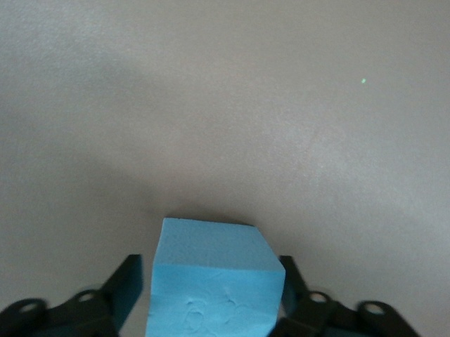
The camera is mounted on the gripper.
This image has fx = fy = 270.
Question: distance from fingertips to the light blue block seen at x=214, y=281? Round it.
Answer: 5 cm.

